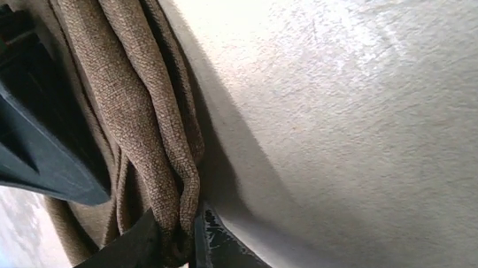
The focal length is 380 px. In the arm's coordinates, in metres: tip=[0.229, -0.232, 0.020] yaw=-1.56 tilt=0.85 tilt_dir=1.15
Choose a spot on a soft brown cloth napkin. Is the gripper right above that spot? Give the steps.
Soft brown cloth napkin: pixel (125, 76)
Where the gripper would land: (201, 195)
Error right in the image ≈ -0.020 m
Error up in the image ≈ 0.049 m
Image right, in the arm's axes = (cos(yaw), sin(yaw)) = (cos(-1.56), sin(-1.56)) = (0.011, -1.000)
Image up, in the arm's axes = (-sin(yaw), cos(yaw)) = (1.000, 0.011)
Move = error right × image right + error up × image up = -0.020 × (0.011, -1.000) + 0.049 × (1.000, 0.011) = (0.049, 0.021) m
New position = tip + move = (0.229, -0.232) + (0.049, 0.021) = (0.278, -0.211) m
Distance to move = √(0.049² + 0.021²) = 0.053 m
Lined up (within 0.02 m)? 0.053 ≥ 0.02, so no
